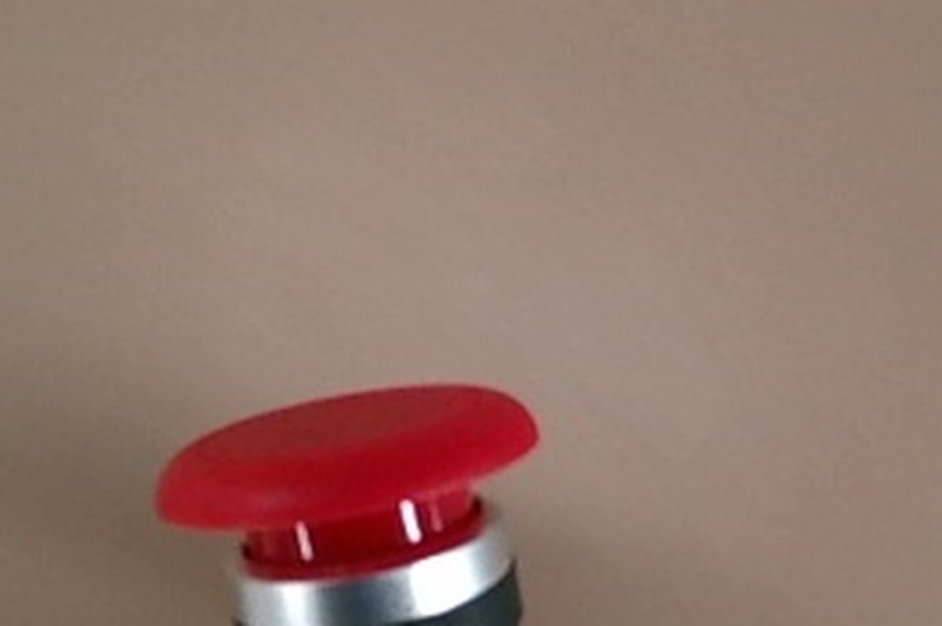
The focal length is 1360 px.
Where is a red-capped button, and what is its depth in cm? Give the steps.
Position in the image: (355, 484)
Edge pixels: (167, 514), (526, 454)
Apparent size = sqrt((526 - 167)**2 + (514 - 454)**2) = 364 px
Physical size ~ 3.7 cm
Depth = focal length * physical size / apparent size = 1360 * 3.7 / 364 = 13.8 cm
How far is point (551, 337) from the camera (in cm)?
42.6
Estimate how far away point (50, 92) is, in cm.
40.9
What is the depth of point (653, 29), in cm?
42.4
